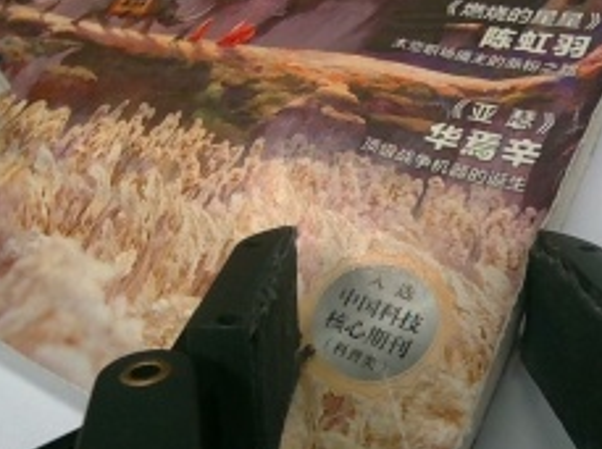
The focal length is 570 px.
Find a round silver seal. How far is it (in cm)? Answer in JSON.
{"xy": [377, 316], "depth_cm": 9.4}
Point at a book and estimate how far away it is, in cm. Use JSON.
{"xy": [211, 93], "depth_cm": 13.5}
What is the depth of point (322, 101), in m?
0.127
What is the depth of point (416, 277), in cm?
9.6
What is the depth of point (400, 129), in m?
0.116
